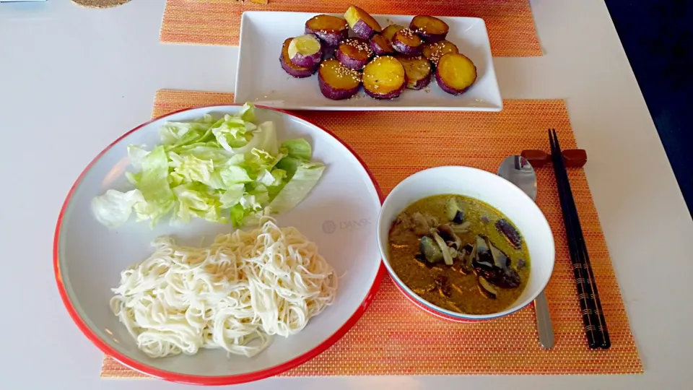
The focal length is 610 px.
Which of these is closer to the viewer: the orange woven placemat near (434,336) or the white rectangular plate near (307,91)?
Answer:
orange woven placemat
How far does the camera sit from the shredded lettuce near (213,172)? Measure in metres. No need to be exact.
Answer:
0.58
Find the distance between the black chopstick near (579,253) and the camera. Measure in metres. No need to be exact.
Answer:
0.56
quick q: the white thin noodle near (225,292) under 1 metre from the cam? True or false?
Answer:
true
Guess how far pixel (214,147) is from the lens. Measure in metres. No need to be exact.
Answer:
0.59
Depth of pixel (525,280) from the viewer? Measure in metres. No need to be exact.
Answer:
0.50
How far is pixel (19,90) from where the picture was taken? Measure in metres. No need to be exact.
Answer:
0.67
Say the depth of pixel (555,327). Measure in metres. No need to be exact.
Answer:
0.54
